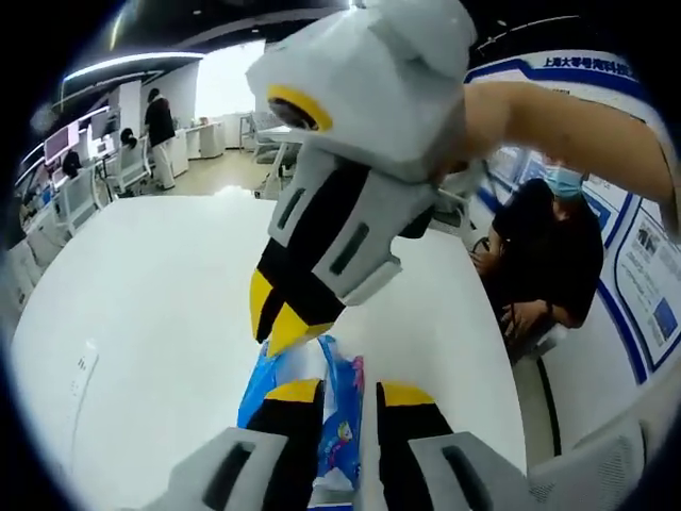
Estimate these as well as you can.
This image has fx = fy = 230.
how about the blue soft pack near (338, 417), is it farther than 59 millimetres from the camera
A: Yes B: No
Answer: A
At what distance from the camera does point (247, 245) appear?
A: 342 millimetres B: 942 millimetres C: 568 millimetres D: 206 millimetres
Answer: A
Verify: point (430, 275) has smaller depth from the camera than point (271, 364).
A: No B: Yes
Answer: A
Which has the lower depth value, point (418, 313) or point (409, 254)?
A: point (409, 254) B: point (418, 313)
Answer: B
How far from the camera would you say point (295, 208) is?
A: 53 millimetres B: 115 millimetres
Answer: B
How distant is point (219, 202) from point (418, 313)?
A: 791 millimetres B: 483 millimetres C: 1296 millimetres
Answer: B
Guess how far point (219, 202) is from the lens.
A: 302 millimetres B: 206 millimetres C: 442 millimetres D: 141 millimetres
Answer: C
